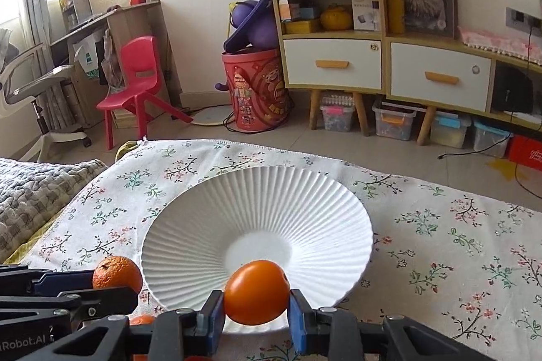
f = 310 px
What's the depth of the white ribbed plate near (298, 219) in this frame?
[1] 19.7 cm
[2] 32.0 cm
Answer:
[2] 32.0 cm
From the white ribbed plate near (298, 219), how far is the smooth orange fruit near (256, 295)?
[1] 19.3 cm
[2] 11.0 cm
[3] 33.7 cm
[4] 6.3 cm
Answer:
[1] 19.3 cm
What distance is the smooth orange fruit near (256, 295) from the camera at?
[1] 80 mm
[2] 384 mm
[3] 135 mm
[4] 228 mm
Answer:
[3] 135 mm
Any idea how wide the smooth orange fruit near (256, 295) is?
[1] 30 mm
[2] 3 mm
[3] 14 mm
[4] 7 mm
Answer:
[1] 30 mm
